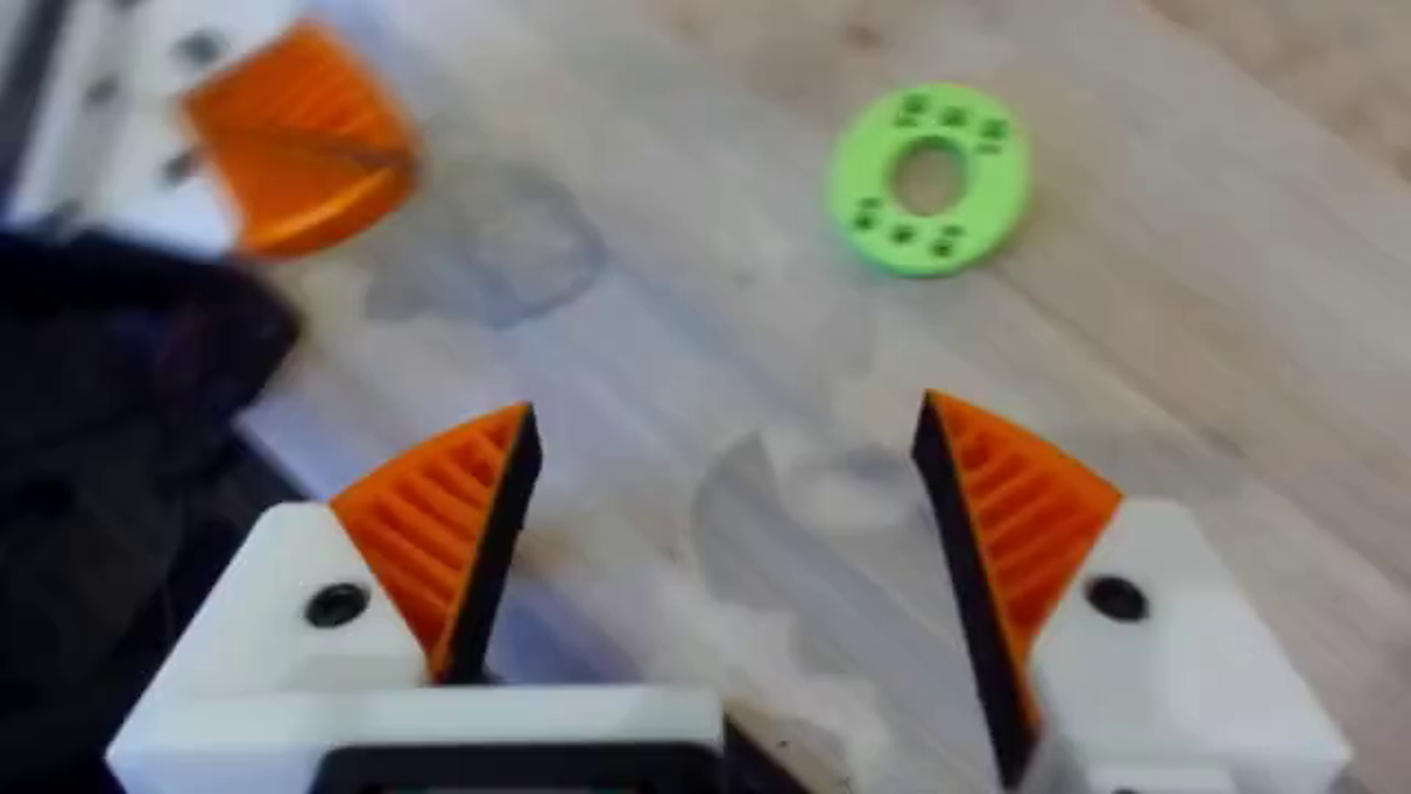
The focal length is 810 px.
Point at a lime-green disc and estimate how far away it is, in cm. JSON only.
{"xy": [938, 113], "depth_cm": 37.2}
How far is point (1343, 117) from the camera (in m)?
0.360
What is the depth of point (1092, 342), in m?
0.376
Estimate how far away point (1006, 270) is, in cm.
38.5
